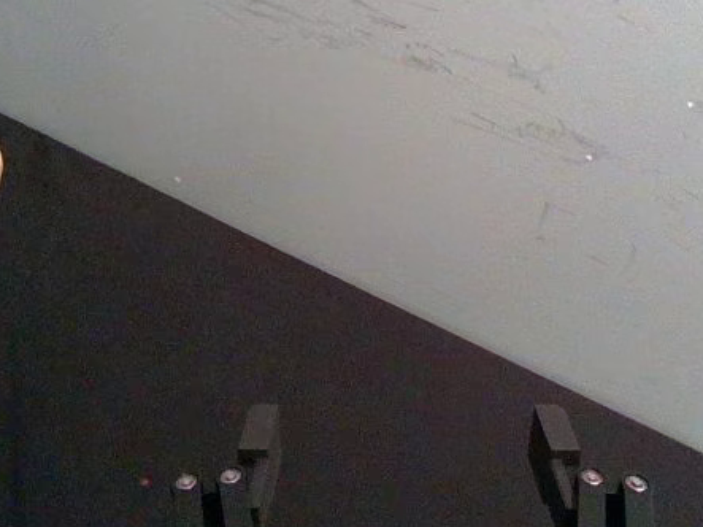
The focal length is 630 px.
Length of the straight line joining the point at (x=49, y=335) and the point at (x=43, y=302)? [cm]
Estimated: 2.6 cm.
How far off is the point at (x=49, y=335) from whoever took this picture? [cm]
31.9 cm from the camera.
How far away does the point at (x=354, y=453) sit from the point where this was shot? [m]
Around 0.322 m.
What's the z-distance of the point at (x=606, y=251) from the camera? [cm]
Maybe 39.4 cm.
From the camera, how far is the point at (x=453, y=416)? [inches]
About 14.4 in from the camera.
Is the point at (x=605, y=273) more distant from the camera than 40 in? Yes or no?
no
